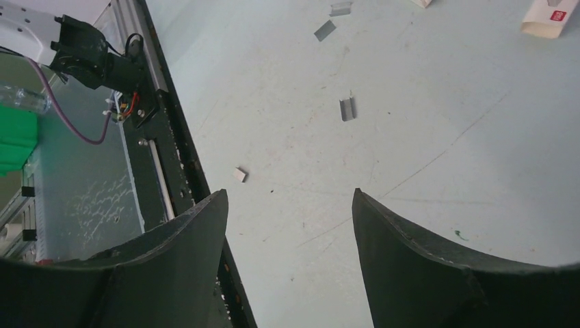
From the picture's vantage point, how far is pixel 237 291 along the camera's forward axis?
0.38 m

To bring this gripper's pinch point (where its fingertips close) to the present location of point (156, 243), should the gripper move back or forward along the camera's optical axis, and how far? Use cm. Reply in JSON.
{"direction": "back", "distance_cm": 6.6}

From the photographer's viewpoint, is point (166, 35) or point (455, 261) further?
point (166, 35)

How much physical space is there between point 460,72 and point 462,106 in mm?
36

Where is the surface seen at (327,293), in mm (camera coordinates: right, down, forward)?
(38, 140, 317)

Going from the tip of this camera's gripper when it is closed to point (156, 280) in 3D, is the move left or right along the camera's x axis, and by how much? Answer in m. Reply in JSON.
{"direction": "left", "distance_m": 0.031}

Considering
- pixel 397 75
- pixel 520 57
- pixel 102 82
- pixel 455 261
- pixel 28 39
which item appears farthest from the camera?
pixel 102 82

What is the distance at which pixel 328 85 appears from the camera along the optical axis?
0.36 metres

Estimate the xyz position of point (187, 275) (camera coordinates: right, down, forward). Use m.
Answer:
(-0.033, 0.035, 0.091)

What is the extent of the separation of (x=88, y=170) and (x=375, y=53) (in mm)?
621

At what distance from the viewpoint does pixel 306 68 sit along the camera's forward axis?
38.4 centimetres

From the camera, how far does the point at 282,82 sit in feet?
1.31

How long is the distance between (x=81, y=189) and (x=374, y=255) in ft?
2.32

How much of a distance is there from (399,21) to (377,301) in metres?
0.32

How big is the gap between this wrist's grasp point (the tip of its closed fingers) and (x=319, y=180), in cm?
19.9

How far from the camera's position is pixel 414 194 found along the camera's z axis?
0.29m

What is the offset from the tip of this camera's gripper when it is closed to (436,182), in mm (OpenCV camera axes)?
(140, 1, 132)

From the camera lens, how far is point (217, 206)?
5.11 inches

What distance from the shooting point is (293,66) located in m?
0.40

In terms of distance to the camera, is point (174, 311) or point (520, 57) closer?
point (174, 311)

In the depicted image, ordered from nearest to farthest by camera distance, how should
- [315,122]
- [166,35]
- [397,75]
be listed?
[397,75], [315,122], [166,35]

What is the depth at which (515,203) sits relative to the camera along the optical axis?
0.811ft

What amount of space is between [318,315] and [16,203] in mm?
858

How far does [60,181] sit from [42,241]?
0.469 feet

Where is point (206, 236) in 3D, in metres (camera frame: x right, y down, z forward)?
(-0.032, 0.027, 0.110)

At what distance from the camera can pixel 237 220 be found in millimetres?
398

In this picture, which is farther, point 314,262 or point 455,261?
point 314,262
